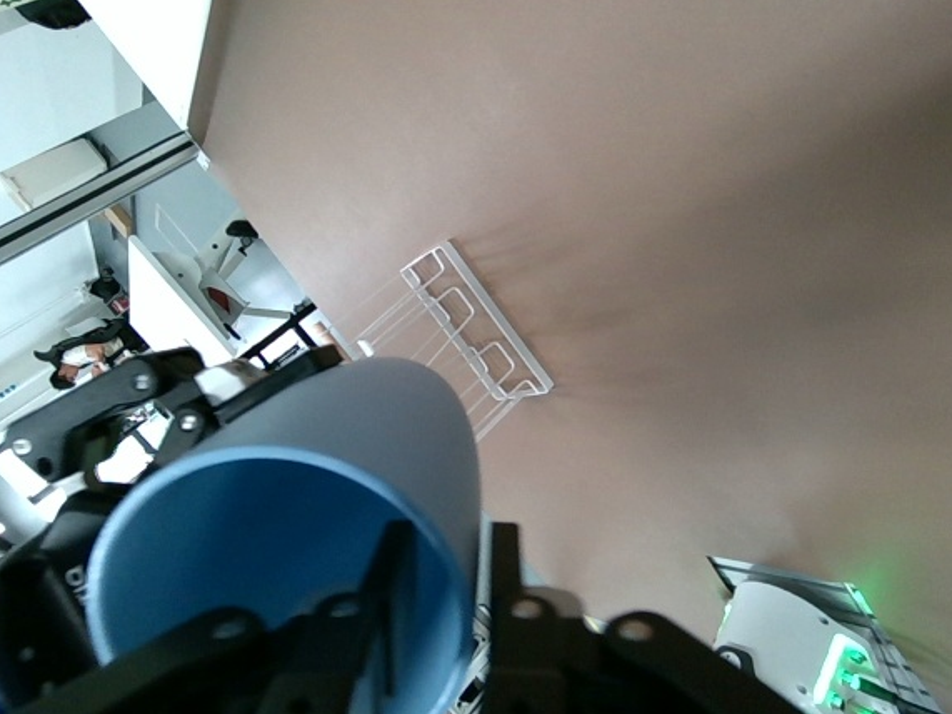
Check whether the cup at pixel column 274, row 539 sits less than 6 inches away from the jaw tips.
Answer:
Yep
